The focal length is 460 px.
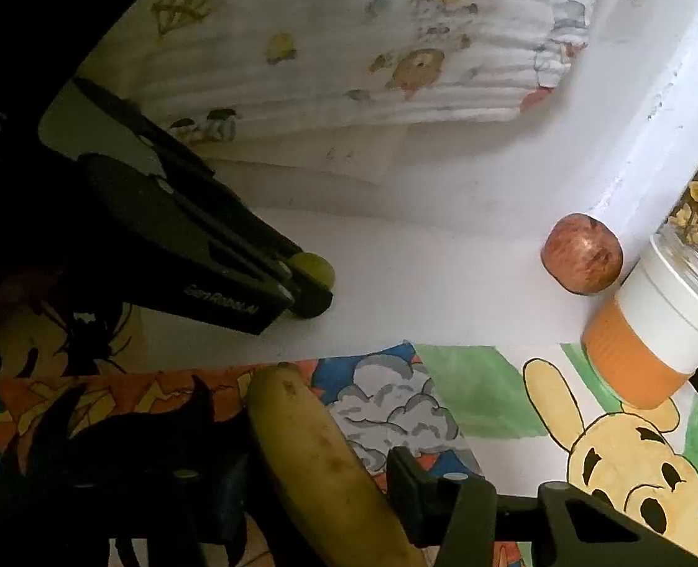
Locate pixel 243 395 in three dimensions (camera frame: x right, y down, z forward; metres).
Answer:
(-0.042, 0.044, 0.177)

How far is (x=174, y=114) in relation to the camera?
0.695 ft

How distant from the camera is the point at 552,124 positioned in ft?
1.013

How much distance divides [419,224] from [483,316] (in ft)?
0.290

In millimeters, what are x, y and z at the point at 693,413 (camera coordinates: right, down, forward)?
(260, 85, 268)

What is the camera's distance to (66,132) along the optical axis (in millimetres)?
103

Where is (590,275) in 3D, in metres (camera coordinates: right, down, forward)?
(0.182, -0.011, 0.320)

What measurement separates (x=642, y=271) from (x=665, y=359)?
0.179 ft

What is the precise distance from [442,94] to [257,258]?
0.503 ft

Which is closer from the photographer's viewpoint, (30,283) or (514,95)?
(30,283)

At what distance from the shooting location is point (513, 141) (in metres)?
0.311

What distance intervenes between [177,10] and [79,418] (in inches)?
7.02

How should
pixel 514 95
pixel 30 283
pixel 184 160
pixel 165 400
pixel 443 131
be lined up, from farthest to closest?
pixel 443 131
pixel 514 95
pixel 184 160
pixel 165 400
pixel 30 283

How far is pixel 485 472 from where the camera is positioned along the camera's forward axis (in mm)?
185

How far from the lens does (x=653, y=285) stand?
0.763ft

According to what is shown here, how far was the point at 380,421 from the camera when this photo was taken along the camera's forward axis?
18.9 centimetres

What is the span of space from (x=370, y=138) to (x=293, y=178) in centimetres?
5.4

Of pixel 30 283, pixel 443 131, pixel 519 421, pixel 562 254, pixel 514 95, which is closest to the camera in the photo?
pixel 30 283

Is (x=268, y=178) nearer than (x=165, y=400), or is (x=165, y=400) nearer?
(x=165, y=400)

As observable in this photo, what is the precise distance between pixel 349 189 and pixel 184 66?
0.136 metres

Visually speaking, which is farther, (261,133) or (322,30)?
(261,133)

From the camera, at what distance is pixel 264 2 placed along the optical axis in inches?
7.51

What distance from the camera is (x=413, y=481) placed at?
0.111 m
